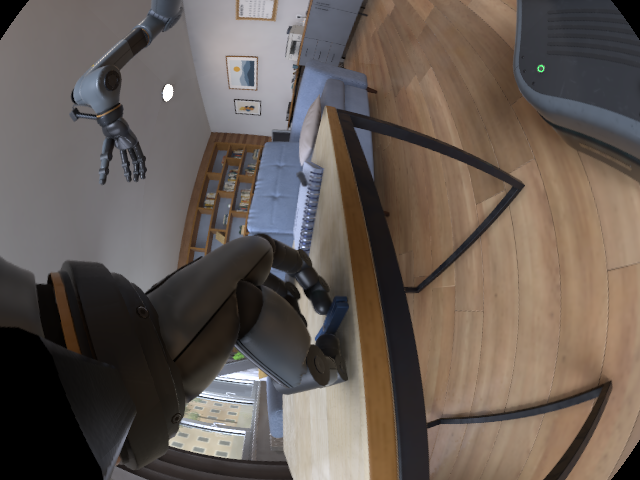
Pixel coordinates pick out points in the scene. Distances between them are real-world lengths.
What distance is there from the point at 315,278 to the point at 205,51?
15.202 feet

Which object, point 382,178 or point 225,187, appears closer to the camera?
point 382,178

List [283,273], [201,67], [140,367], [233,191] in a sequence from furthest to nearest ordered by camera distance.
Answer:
[233,191] > [201,67] > [283,273] > [140,367]

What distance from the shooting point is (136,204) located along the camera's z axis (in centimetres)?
243.0

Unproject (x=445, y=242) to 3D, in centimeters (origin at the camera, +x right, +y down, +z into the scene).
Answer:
(50.6, 1.0, 82.1)

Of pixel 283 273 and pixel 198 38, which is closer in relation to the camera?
pixel 283 273

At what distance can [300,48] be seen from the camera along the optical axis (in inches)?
96.19

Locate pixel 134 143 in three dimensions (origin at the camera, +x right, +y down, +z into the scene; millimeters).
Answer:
(-422, -219, 362)

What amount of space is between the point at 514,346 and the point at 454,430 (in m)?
0.408

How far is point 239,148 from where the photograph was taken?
5197 millimetres

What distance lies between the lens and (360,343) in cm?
12.0

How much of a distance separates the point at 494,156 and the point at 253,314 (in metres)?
0.841

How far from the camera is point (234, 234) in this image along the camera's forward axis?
15.957 feet

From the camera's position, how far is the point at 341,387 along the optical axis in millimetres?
132

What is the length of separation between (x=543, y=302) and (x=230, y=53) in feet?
15.465

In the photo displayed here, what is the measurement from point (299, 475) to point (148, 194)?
147.18 inches

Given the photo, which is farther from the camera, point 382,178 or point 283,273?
point 283,273

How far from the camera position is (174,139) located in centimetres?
317.5

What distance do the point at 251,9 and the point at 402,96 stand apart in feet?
9.944

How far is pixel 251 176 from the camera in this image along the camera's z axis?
4.920m

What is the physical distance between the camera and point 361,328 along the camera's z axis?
0.126 m

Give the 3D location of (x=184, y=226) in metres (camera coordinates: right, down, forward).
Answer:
(-2.951, -0.294, 4.344)

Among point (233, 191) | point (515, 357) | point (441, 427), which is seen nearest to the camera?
point (515, 357)
